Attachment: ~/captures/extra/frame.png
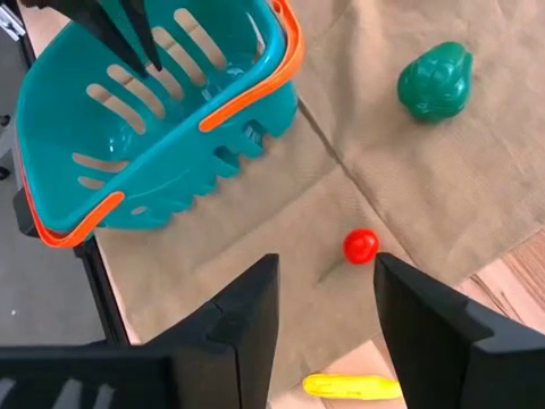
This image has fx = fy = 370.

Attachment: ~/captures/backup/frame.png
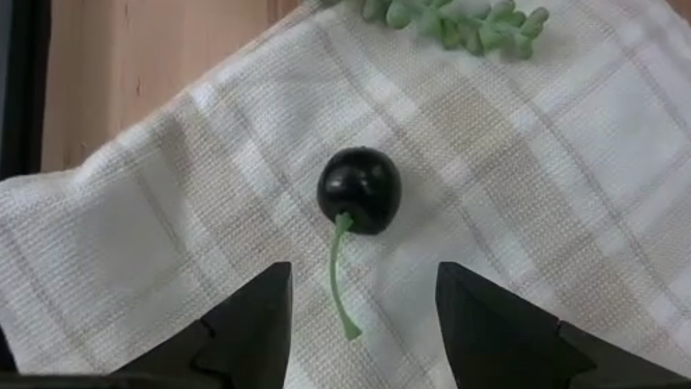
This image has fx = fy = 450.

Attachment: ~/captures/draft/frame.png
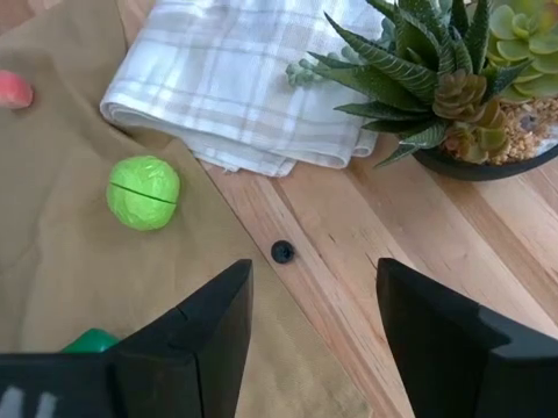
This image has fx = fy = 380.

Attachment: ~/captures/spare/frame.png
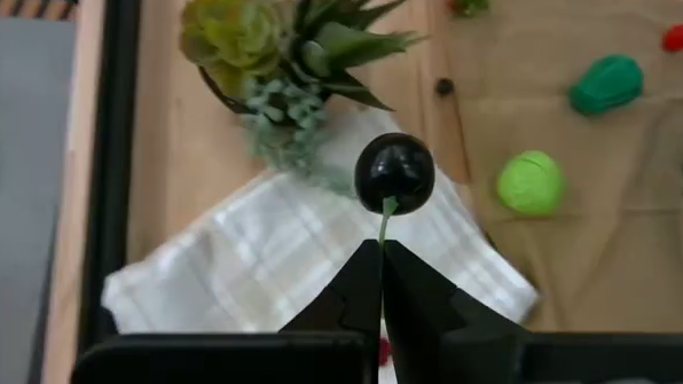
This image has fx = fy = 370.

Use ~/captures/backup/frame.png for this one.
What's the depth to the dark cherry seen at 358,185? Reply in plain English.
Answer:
Measured from the camera, the dark cherry seen at 358,185 is 12.5 cm away.
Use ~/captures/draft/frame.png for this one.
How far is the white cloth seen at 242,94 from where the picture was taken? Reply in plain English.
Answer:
Looking through the camera, the white cloth seen at 242,94 is about 27.1 cm away.
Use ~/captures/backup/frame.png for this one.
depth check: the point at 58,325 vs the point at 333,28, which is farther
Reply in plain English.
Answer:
Of the point at 58,325 and the point at 333,28, the one with the larger depth is the point at 333,28.
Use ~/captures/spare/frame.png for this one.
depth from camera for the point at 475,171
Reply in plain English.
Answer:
The camera is separated from the point at 475,171 by 31.0 cm.
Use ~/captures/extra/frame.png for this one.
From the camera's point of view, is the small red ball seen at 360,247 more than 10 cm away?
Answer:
yes
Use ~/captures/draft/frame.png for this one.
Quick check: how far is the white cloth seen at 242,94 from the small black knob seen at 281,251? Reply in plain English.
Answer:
The white cloth seen at 242,94 and the small black knob seen at 281,251 sit about 11.5 cm from each other.
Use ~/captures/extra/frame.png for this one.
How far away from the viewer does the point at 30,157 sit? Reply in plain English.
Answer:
The distance from the camera to the point at 30,157 comes out to 29.9 cm.
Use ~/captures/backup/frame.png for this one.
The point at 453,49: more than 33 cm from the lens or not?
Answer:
no
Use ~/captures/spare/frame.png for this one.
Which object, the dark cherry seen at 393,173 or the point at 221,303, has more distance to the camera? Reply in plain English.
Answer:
For the dark cherry seen at 393,173 versus the point at 221,303, the deeper object is the point at 221,303.
